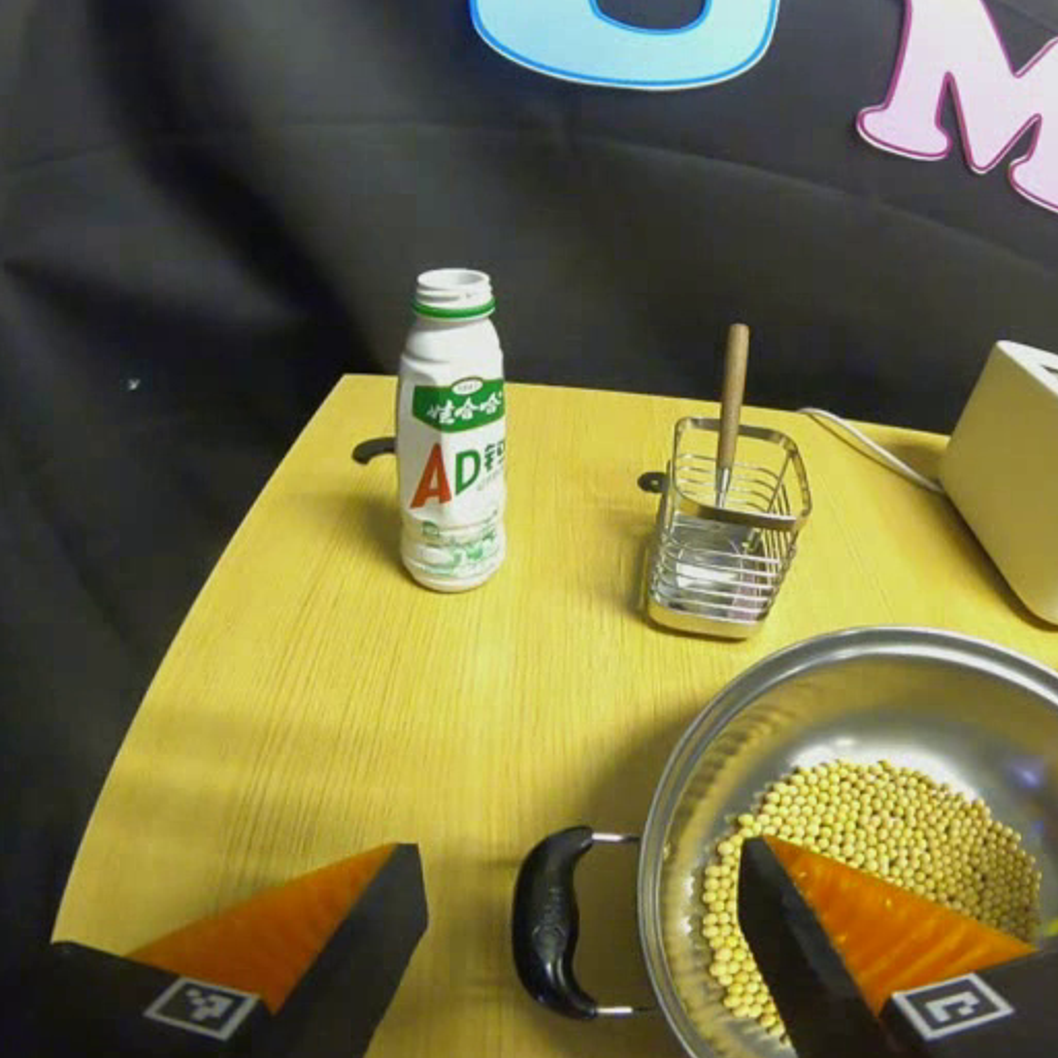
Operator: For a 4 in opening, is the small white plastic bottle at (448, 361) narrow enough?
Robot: Yep
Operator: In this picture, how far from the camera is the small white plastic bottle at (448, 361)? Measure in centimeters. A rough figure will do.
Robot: 30 cm
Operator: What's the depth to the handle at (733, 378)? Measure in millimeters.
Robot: 383 mm
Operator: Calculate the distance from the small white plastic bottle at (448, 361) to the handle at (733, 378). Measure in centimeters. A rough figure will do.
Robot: 18 cm
